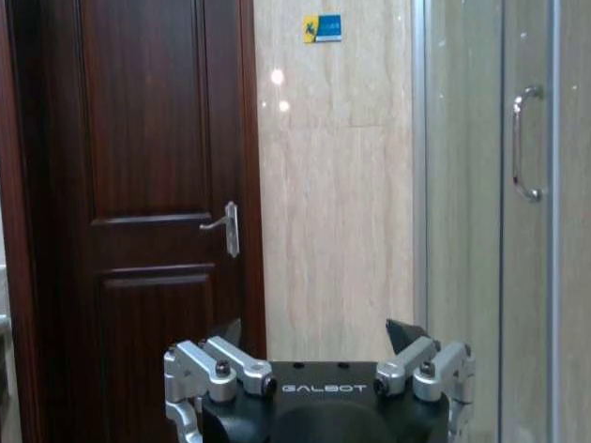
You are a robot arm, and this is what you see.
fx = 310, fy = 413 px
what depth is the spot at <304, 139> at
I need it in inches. 39.6 in
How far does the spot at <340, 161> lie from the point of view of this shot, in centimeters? 101.0 cm
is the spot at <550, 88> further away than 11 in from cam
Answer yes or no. Yes
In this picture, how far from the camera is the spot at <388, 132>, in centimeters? 101.3 cm
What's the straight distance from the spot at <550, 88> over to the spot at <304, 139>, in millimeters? 635 mm
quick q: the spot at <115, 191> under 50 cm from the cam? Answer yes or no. No
